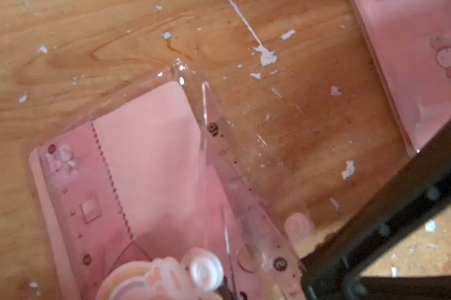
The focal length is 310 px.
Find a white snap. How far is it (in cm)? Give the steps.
Pixel: (202, 272)
Opposite edges: (191, 249), (217, 288)
Span in the image = √((217 − 191)² + (288 − 249)²) = 47 px
Physical span ≈ 1.9 cm
Depth = focal length × physical span / span in the image = 310 × 1.9 / 47 = 12.5 cm
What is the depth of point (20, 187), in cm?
14.0
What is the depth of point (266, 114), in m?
0.165
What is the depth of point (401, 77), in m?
0.179
